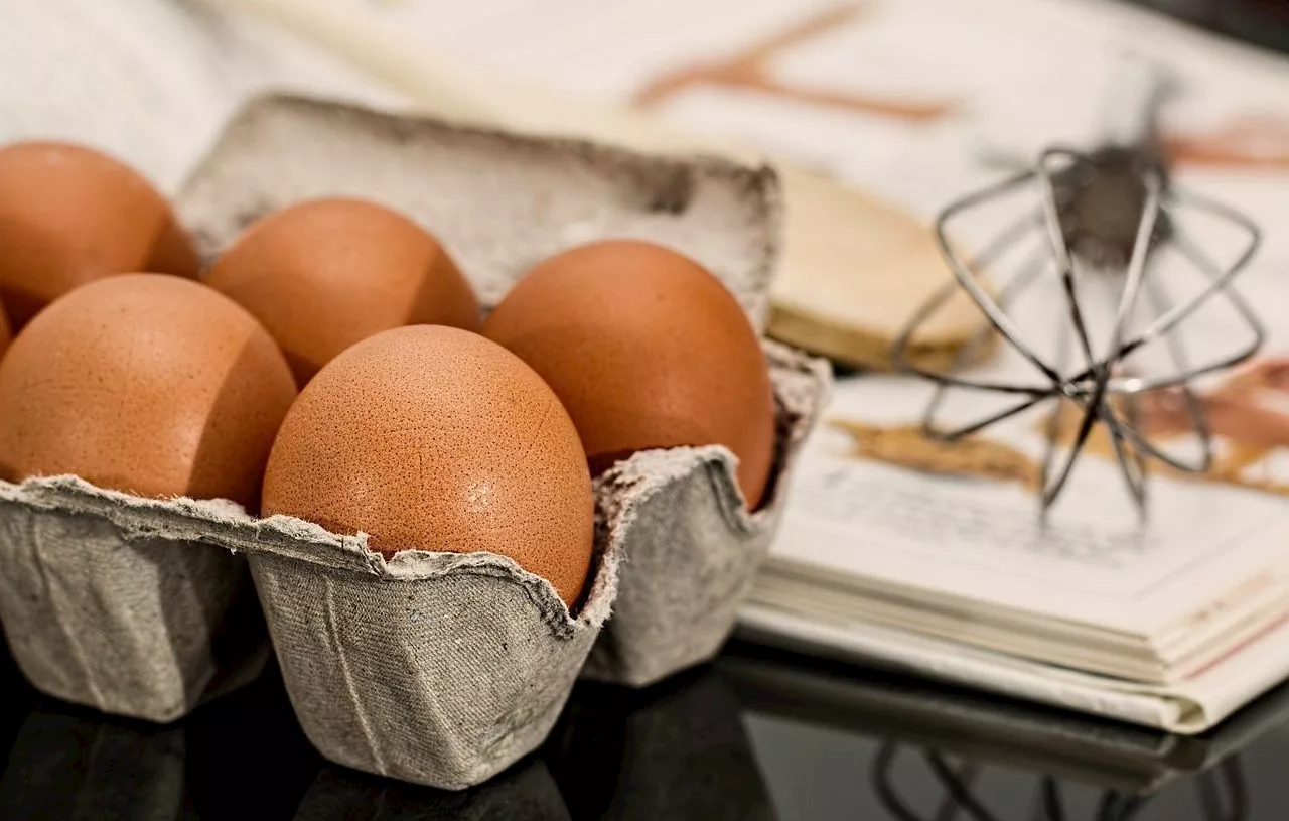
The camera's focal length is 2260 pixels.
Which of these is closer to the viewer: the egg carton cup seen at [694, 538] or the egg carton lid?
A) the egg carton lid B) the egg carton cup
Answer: B
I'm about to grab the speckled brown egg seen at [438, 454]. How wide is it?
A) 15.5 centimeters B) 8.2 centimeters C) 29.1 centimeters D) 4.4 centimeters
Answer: D
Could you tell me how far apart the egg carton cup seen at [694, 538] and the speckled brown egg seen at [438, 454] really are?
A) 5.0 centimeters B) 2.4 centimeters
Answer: A
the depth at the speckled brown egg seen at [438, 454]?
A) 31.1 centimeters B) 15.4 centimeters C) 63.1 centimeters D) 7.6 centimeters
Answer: A
